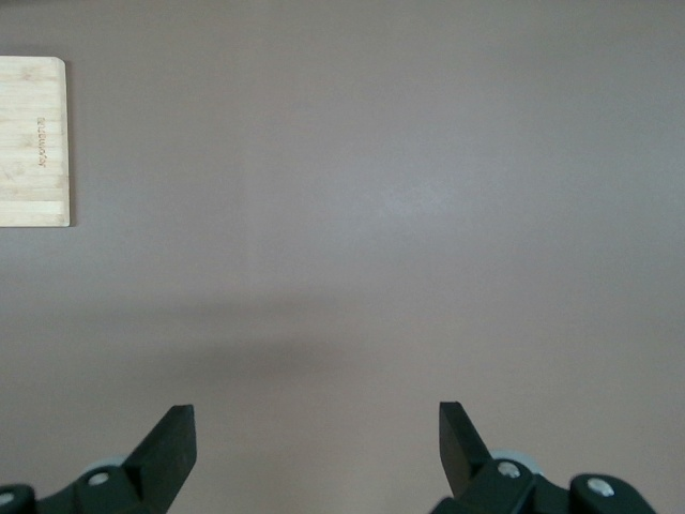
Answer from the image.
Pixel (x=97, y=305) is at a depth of 615 mm.
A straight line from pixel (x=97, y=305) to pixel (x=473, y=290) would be 562 mm long.
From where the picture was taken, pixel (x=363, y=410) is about 627 mm away.
